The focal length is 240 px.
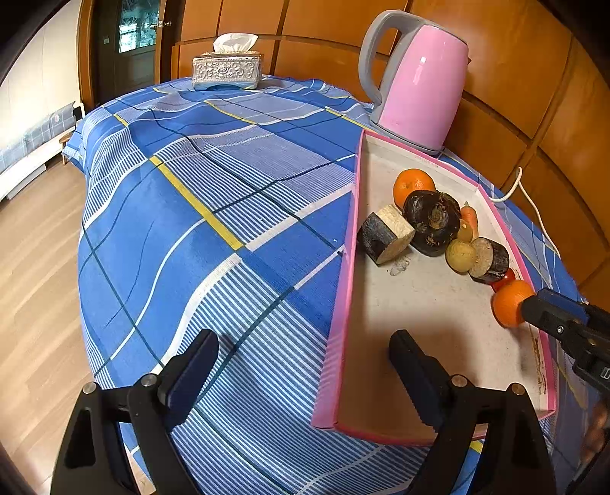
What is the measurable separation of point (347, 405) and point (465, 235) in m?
0.17

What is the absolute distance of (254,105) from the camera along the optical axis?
0.35 m

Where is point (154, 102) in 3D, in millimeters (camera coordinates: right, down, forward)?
(-318, -351, 335)

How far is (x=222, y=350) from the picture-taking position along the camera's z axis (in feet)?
0.39

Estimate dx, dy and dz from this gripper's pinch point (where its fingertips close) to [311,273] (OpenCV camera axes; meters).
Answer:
(0.005, -0.030, 0.008)

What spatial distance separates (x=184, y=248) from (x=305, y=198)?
0.326ft

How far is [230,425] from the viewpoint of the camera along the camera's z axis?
10.3 centimetres

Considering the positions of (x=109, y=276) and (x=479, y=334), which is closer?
(x=479, y=334)

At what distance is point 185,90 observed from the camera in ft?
1.34

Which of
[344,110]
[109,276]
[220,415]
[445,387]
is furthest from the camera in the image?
[344,110]

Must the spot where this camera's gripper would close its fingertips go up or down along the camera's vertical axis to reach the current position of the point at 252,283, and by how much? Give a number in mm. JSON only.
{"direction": "up", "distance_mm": 24}

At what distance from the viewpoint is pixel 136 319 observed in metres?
0.15

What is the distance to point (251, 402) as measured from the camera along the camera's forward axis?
0.11 metres

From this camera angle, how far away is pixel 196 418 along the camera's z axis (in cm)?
10.2

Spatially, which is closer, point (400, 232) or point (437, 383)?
point (437, 383)

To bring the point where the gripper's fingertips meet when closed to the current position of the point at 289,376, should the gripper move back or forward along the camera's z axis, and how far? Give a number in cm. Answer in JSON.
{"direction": "back", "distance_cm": 2.1}

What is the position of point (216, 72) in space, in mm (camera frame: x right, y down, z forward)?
(-207, -464, 391)

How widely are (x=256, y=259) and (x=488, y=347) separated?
17.9 centimetres

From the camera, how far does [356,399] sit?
0.10 meters

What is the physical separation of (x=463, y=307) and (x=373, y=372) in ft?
0.32

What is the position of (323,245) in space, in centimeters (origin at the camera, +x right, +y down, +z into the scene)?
(1.3, -1.3, 15.3)

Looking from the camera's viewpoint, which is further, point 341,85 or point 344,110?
point 341,85

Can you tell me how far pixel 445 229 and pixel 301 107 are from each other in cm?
35.2

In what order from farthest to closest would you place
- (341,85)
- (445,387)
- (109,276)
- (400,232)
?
(341,85), (109,276), (400,232), (445,387)

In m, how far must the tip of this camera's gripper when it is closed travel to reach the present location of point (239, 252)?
0.06

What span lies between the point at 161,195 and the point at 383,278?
0.589 feet

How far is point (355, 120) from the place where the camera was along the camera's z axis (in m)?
0.35
